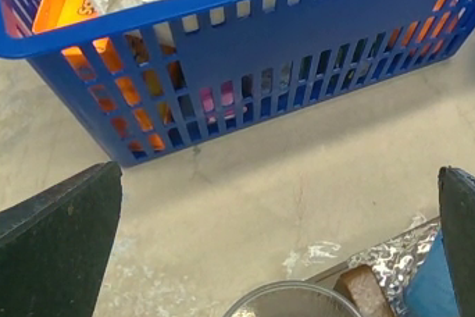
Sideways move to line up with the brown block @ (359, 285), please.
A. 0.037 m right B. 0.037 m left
A

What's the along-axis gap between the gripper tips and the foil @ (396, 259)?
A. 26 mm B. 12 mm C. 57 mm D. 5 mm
C

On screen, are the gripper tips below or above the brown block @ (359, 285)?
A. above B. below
A

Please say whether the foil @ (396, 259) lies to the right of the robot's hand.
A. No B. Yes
B

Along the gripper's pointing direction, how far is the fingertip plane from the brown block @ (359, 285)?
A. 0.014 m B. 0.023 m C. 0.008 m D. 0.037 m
D

